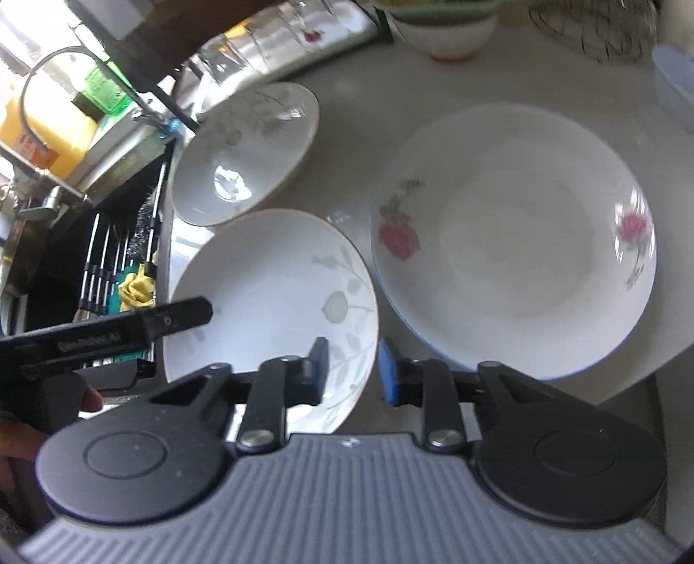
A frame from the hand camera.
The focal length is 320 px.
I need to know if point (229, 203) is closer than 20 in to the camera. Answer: Yep
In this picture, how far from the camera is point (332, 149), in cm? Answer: ~29.2 cm
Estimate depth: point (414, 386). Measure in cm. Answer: ~8.7 cm
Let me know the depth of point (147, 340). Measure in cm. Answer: ~14.6 cm
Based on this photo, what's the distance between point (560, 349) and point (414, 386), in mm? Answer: ~128 mm
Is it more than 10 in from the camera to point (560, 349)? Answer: Nope
